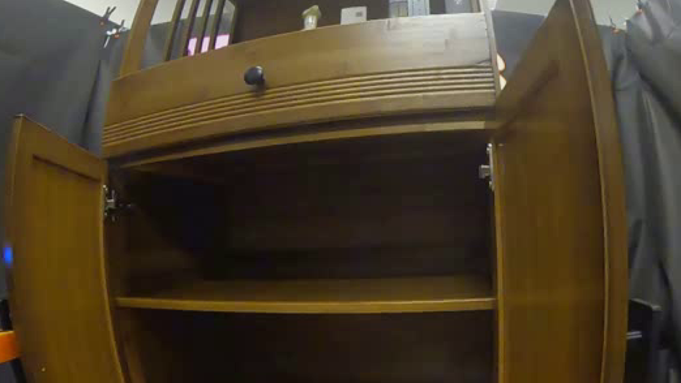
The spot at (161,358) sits 24.0 inches from the camera.
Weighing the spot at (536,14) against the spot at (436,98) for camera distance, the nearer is the spot at (436,98).
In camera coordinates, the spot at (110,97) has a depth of 22.3 inches.
